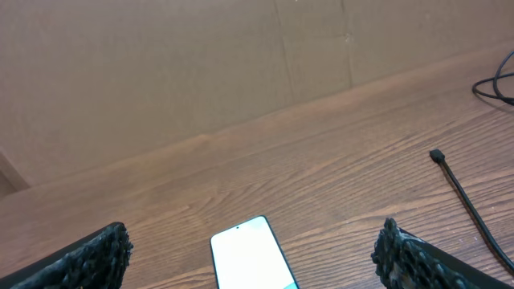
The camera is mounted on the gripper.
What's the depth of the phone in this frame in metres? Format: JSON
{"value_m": 0.29}
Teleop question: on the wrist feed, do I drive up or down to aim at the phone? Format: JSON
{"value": "down"}
